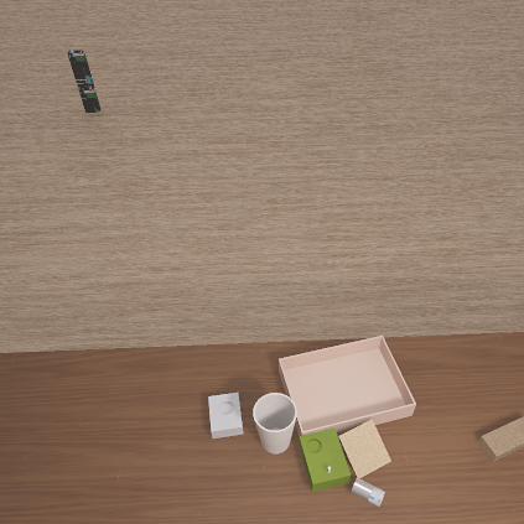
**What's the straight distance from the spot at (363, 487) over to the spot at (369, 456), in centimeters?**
About 6.3 cm.

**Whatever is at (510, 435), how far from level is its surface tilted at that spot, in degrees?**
About 0 deg.

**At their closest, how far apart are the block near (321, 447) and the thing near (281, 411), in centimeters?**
About 1.3 cm.

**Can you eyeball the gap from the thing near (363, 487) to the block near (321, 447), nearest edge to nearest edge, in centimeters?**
About 0.8 cm.

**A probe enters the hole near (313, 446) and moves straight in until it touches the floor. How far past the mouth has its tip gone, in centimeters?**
About 0.6 cm.

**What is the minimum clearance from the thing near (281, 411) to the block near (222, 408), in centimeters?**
About 3.1 cm.

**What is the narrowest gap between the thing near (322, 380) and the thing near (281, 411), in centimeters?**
About 1.3 cm.

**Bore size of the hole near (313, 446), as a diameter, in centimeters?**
About 2.6 cm.

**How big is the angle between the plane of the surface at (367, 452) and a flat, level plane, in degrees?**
About 29 deg.

